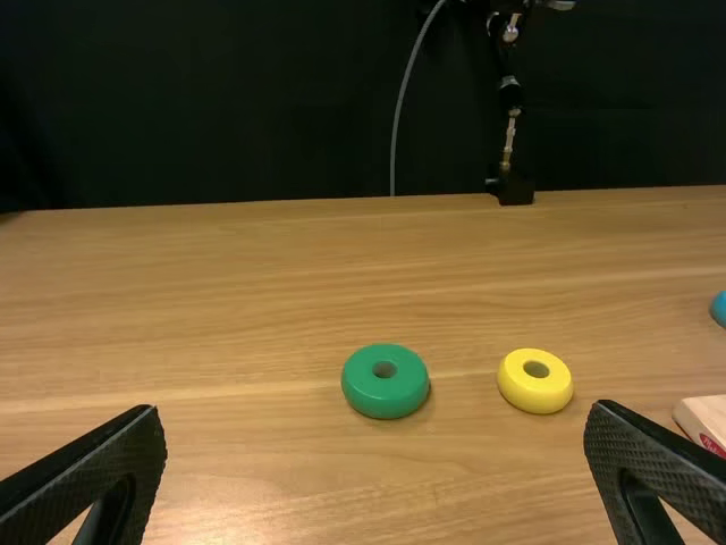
### Is the spot at 269,391 more than 0.4 m from where the picture was taken? Write 1 for yes and 0 for no.
0

### Let me know the depth of the spot at 102,514. Tell me briefly.
Estimated at 0.065 m.

### Distance from camera to the spot at 401,141: does it exceed 0.28 m? Write 1 for yes and 0 for no.
1

### Please report the distance between the lens and the spot at 101,517. Tell me briefly.
Maybe 0.065 m.

### From where the camera stands, is the spot at 75,491 or the spot at 404,156 closer? Tell me briefly.
That's the spot at 75,491.

